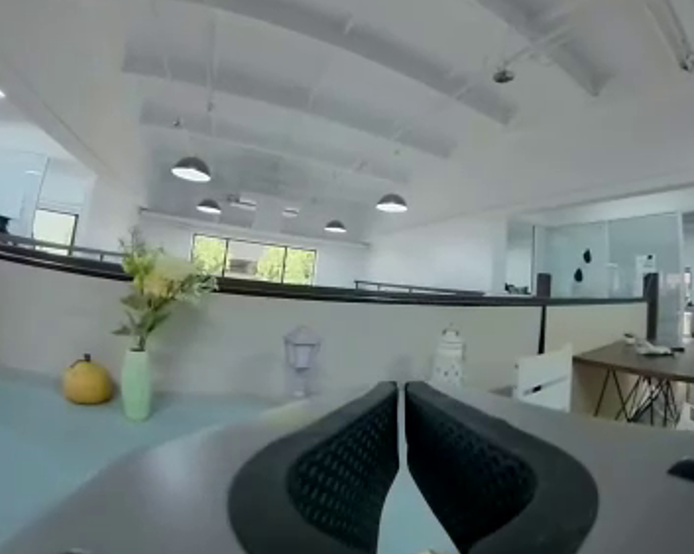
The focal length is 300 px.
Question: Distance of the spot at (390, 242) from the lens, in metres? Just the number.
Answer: 6.060

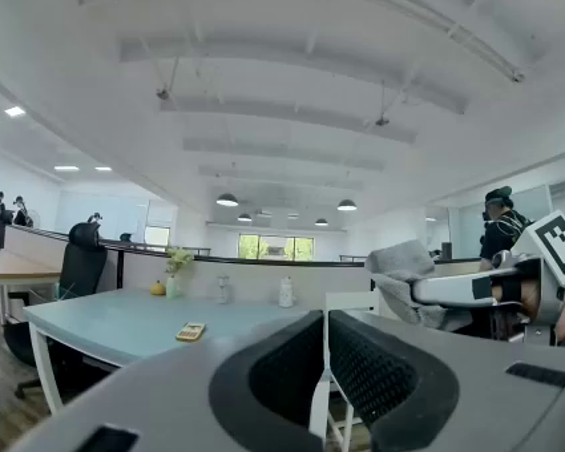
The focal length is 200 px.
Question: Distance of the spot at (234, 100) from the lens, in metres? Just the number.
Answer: 3.409

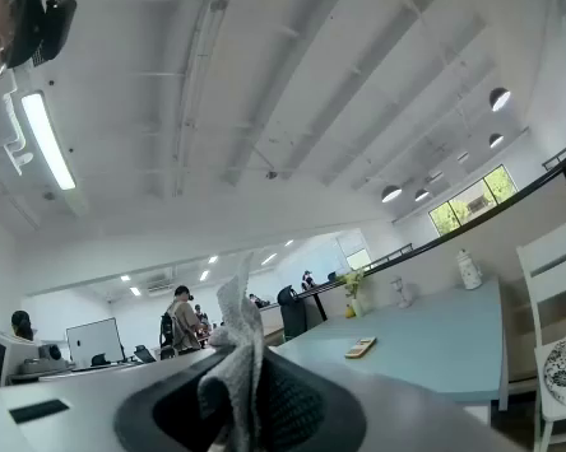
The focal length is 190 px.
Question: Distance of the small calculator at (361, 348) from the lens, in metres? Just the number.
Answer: 0.648

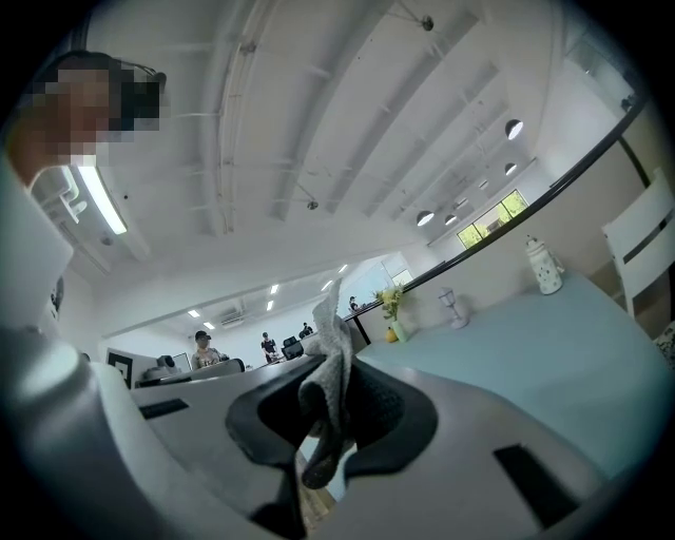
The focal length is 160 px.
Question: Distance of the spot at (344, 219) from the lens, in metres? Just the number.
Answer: 4.305

